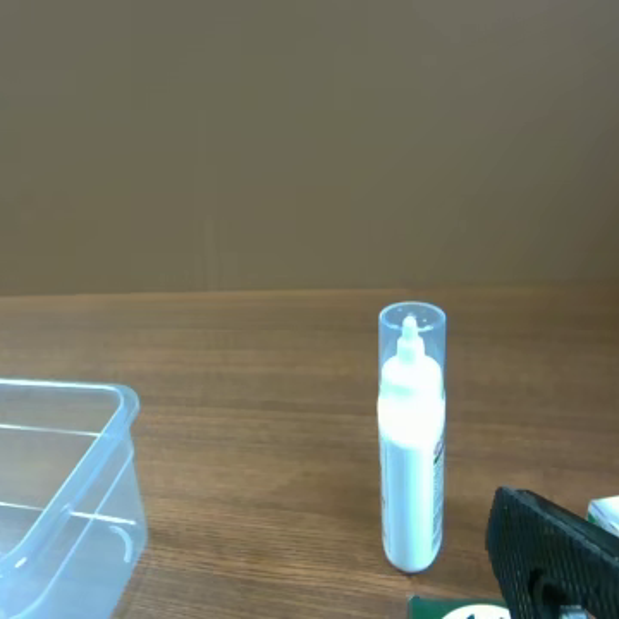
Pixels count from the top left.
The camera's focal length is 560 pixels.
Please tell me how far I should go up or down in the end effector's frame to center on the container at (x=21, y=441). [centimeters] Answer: Down: 14.8 centimeters.
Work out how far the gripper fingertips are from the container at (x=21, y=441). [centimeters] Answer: 28.9 centimeters.
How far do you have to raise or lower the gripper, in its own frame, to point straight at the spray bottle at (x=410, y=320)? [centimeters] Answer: Down: 3.8 centimeters.
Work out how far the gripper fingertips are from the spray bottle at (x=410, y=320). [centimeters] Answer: 17.6 centimeters.
